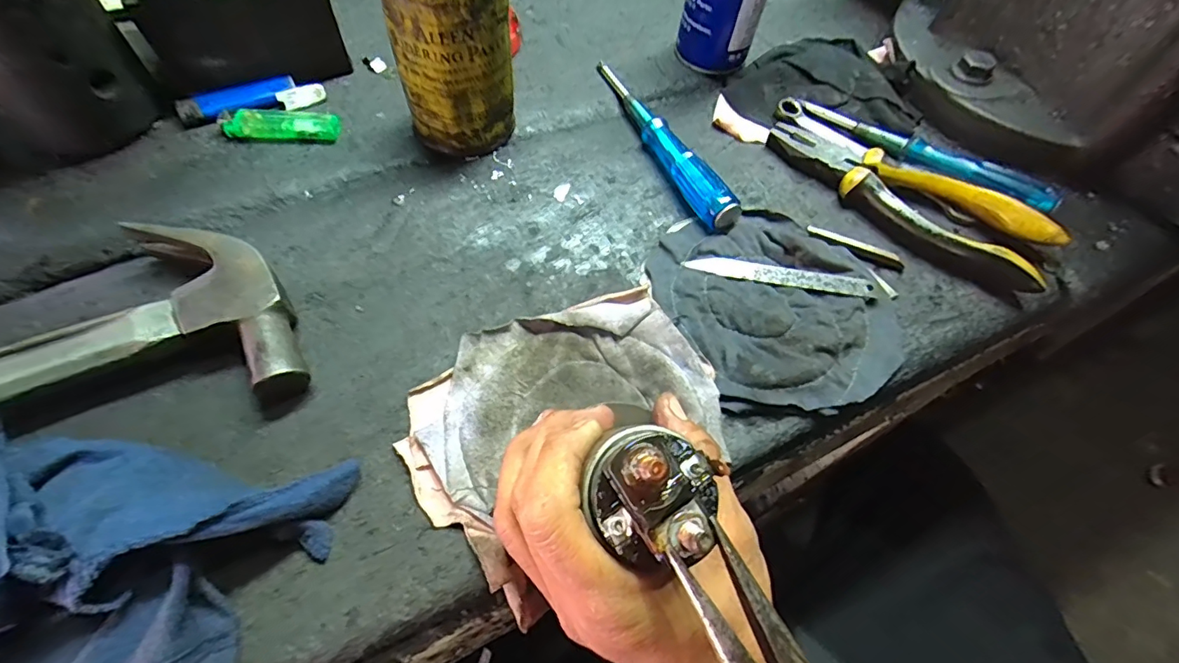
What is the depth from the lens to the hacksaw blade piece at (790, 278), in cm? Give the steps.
Opposite edges: (686, 262), (874, 290)
True size across the line of sight ≈ 12.3 cm
Size in pixels = √((874 − 686)² + (290 − 262)²) = 190 px
Focal length ≈ 500 px
Depth = focal length × true size ÷ size in pixels = 500 × 12.3 ÷ 190 = 32.4 cm
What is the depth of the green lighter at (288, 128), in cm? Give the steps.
Opposite edges: (219, 124), (341, 127)
True size across the line of sight ≈ 8.8 cm
Size in pixels = √((341 − 219)² + (127 − 124)²) = 122 px
Depth = focal length × true size ÷ size in pixels = 500 × 8.8 ÷ 122 = 36.1 cm
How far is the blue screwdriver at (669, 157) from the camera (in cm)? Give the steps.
Opposite edges: (598, 64), (732, 226)
True size across the line of sight ≈ 15.9 cm
Size in pixels = √((732 − 598)² + (226 − 64)²) = 210 px
Depth = focal length × true size ÷ size in pixels = 500 × 15.9 ÷ 210 = 37.9 cm
